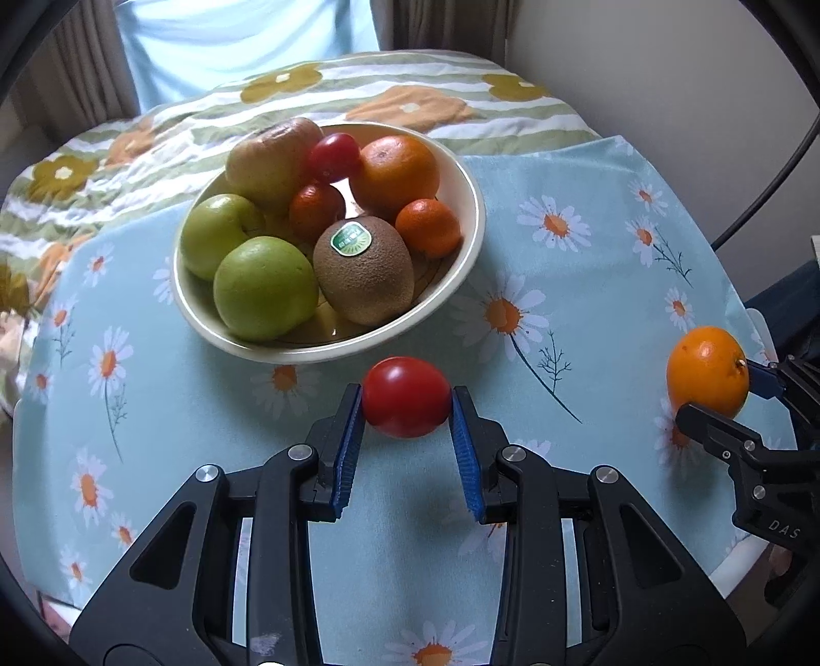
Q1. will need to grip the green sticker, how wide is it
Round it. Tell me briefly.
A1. About 2 centimetres across.

